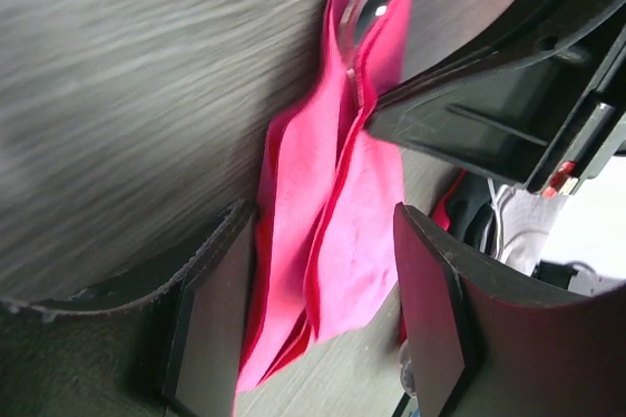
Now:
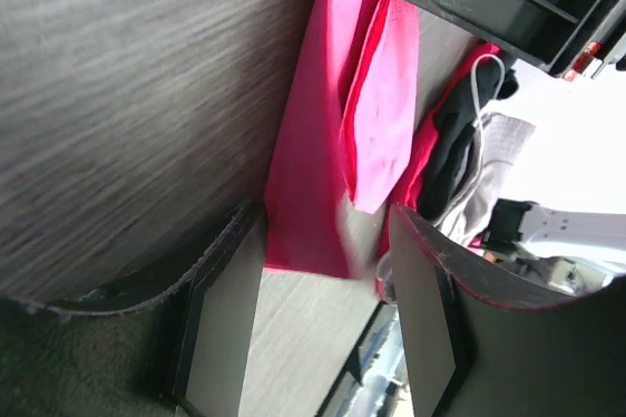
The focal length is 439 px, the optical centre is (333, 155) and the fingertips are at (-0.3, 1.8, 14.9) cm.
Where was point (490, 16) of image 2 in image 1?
[460, 143]
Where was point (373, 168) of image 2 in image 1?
[358, 287]
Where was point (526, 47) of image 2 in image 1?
[500, 168]
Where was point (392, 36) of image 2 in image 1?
[370, 163]
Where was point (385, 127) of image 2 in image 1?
[370, 245]
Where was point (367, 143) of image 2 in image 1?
[346, 267]
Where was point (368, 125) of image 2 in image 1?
[344, 253]
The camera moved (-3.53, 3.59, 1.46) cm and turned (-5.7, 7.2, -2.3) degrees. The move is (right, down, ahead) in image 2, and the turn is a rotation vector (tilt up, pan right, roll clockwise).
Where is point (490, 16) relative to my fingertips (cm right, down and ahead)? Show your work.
Match in image 1: (460, 143)
Lens distortion: small
Corrected for the turn = (460, 143) rotated by (5.7, -7.2, 2.3) degrees = (404, 104)
Disparity in y = 104 − 16 = 88 px
Pixels from centre = 104 − 155 = -51 px
Depth = (focal length × move down − pixels from centre × move ahead) ÷ disparity = (439 × 3.59 − (-51) × 1.46) ÷ 88 = (1576.01 − (-74.46)) ÷ 88 = 1650.47 ÷ 88 = 18.8 cm
Right of the camera = (x − centre x) × depth ÷ focal length = (490 − 333) × 18.8 ÷ 439 = 6.7 cm
Down from the camera = (y − centre y) × depth ÷ focal length = (16 − 155) × 18.8 ÷ 439 = -6.0 cm
Offset = (right, down, depth) − fingertips = (6.7, -6.0, 18.8) − (-0.3, 1.8, 14.9) = (7.0, -7.8, 3.9) cm
Between the fingers? no
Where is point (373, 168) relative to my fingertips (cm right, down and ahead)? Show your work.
Match in image 1: (358, 287)
Lens distortion: small
Corrected for the turn = (358, 287) rotated by (5.7, -7.2, 2.3) degrees = (298, 241)
Disparity in x = 298 − 373 = -75 px
Pixels from centre = 298 − 333 = -35 px
Depth = (focal length × move right − pixels from centre × move ahead) ÷ disparity = (439 × (-3.53) − (-35) × 1.46) ÷ (-75) = (-1549.67 − (-51.1)) ÷ (-75) = -1498.57 ÷ (-75) = 20.0 cm
Right of the camera = (x − centre x) × depth ÷ focal length = (373 − 333) × 20.0 ÷ 439 = 1.8 cm
Down from the camera = (y − centre y) × depth ÷ focal length = (168 − 155) × 20.0 ÷ 439 = 0.6 cm
Offset = (right, down, depth) − fingertips = (1.8, 0.6, 20.0) − (-0.3, 1.8, 14.9) = (2.1, -1.2, 5.1) cm
Between the fingers? no
